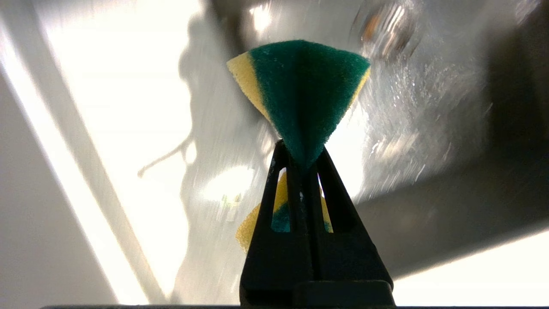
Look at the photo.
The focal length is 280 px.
Q: Depth-wise, the spot at pixel x=42, y=33 or the spot at pixel x=391, y=76: which comes first?
A: spot at pixel x=42, y=33
Q: Depth of the spot at pixel x=143, y=91 from the viewer in centimeters? No need to be exact. Leave out the unit.
A: 27
Q: what depth is the spot at pixel x=17, y=80 at
Report lengths in centimeters. No need to be exact. Leave out the unit.
A: 23
